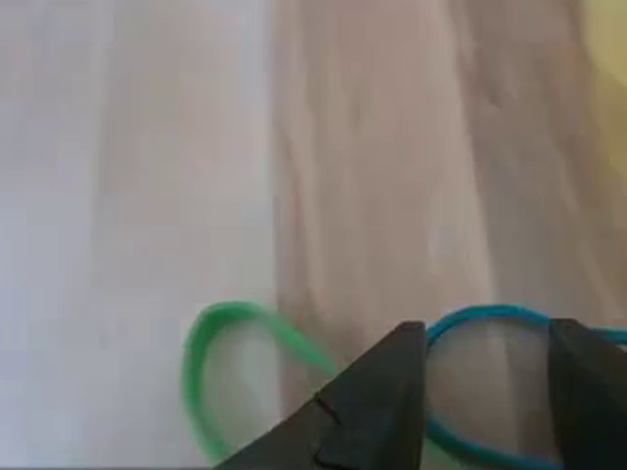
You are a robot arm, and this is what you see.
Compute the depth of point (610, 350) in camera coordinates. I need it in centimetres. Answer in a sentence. Measured from the camera, point (610, 350) is 8.6 cm away.
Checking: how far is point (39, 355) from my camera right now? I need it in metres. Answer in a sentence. Looking through the camera, point (39, 355) is about 0.137 m away.
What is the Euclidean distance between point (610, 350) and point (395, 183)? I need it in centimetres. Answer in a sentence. The estimated distance from point (395, 183) to point (610, 350) is 5.3 cm.
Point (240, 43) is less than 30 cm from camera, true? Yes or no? Yes.
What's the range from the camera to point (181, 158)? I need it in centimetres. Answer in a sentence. The estimated depth of point (181, 158) from the camera is 14.3 cm.
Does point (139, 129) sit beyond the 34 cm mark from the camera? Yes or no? No.
